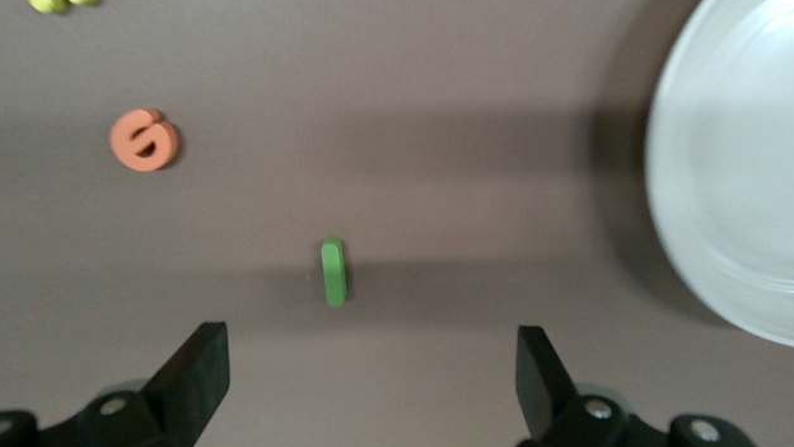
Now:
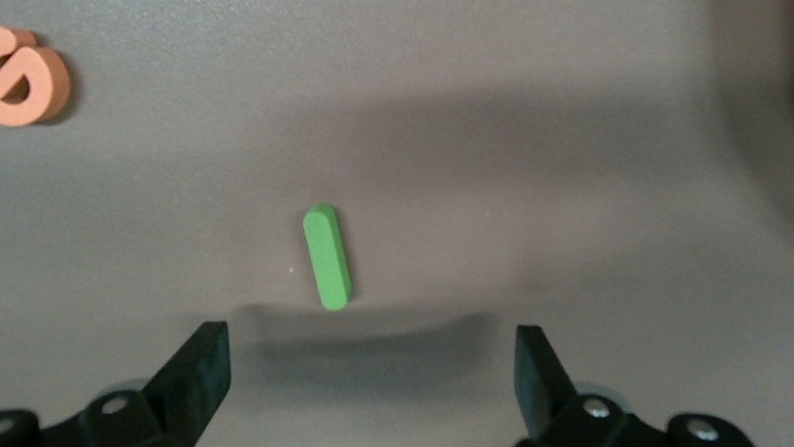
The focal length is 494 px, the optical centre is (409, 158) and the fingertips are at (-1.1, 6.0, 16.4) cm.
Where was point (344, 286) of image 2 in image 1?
[343, 293]
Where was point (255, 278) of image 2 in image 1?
[281, 280]
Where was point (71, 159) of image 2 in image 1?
[173, 192]
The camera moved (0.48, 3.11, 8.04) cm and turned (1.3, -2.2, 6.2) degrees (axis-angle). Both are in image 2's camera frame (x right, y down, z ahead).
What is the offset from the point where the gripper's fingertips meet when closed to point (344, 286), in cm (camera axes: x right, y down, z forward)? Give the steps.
In image 1: (343, 293)
Lens distortion: small
With the camera's turn undone = (343, 293) rotated by (-1.3, 2.2, -6.2) degrees = (377, 310)
Shift in x = 377 - 344 = 33 px
Pixels from centre = 377 - 409 = -32 px
Depth = (focal length * move right - pixels from centre * move ahead) / shift = (494 * 0.48 - (-32) * 8.04) / 33 = (237.12 - (-257.28)) / 33 = 494.4 / 33 = 15.0 cm
Right of the camera = (x - centre x) * depth / focal length = (344 - 409) * 15.0 / 494 = -2.0 cm
Down from the camera = (y - centre y) * depth / focal length = (286 - 158) * 15.0 / 494 = 3.9 cm
From the fingertips = (right, down, depth) - fingertips = (-2.0, 3.9, 15.0) - (-1.1, 6.0, 16.4) = (-0.9, -2.1, -1.4) cm
Between the fingers? no
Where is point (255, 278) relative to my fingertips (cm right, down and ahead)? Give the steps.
In image 1: (281, 280)
Lens distortion: small
With the camera's turn undone = (281, 280) rotated by (-1.3, 2.2, -6.2) degrees = (315, 303)
Shift in x = 315 - 255 = 60 px
Pixels from centre = 315 - 409 = -94 px
Depth = (focal length * move right - pixels from centre * move ahead) / shift = (494 * 0.48 - (-94) * 8.04) / 60 = (237.12 - (-755.76)) / 60 = 992.88 / 60 = 16.5 cm
Right of the camera = (x - centre x) * depth / focal length = (255 - 409) * 16.5 / 494 = -5.1 cm
Down from the camera = (y - centre y) * depth / focal length = (278 - 158) * 16.5 / 494 = 4.0 cm
From the fingertips = (right, down, depth) - fingertips = (-5.1, 4.0, 16.5) - (-1.1, 6.0, 16.4) = (-4.0, -2.0, 0.1) cm
Between the fingers? no
